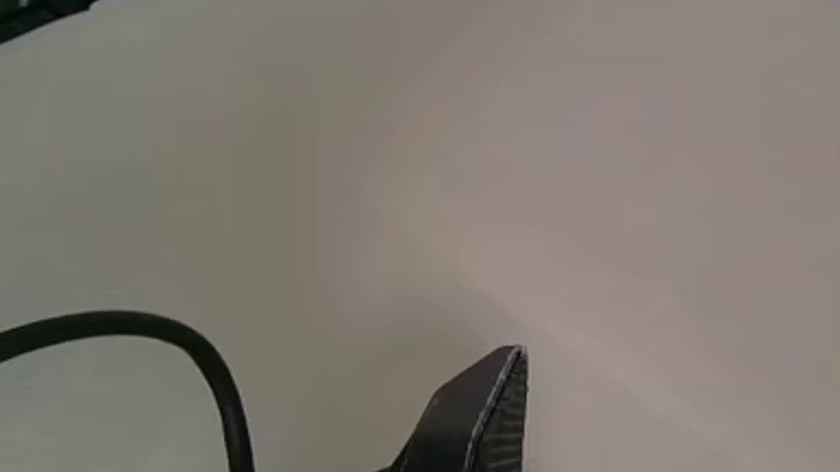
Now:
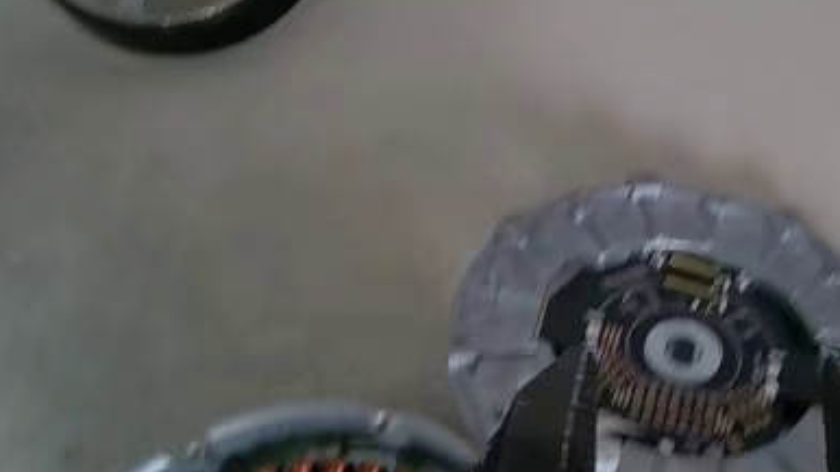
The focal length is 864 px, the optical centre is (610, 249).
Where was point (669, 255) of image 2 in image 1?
out of view
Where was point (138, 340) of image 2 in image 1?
out of view
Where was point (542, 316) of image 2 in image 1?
out of view
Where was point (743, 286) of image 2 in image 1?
out of view
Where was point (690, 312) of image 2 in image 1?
out of view
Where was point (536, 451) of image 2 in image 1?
on the gripper
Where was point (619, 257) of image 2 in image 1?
out of view
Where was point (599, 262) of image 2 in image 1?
out of view
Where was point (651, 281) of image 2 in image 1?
out of view
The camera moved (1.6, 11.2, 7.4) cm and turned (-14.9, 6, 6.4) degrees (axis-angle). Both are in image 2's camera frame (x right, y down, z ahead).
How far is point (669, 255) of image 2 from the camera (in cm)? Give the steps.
In image 1: out of view, so can't triangulate
Depth by eye: about 18.8 cm
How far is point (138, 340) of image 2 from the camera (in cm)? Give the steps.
In image 1: out of view, so can't triangulate
Depth by eye: about 19.6 cm
